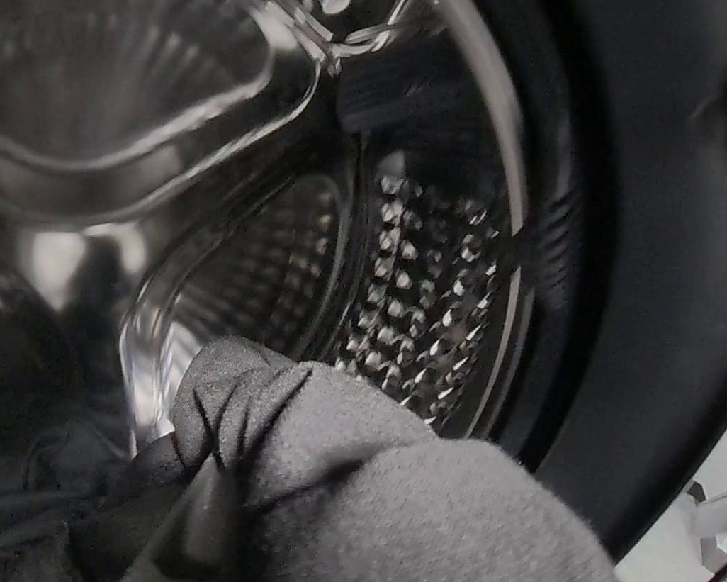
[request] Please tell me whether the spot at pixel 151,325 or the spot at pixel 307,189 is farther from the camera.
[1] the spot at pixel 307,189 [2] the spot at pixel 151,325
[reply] [1]
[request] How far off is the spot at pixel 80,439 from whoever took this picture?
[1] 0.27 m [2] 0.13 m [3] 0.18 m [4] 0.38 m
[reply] [3]
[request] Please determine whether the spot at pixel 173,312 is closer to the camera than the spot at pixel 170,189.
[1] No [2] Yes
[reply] [1]
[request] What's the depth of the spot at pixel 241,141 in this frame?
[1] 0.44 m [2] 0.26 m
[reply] [2]
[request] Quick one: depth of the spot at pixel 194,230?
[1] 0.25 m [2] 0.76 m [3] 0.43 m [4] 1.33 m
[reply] [1]
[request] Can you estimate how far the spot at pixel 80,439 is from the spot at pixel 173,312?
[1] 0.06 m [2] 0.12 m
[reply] [2]
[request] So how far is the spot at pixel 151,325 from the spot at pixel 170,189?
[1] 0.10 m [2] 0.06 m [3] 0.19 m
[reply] [1]
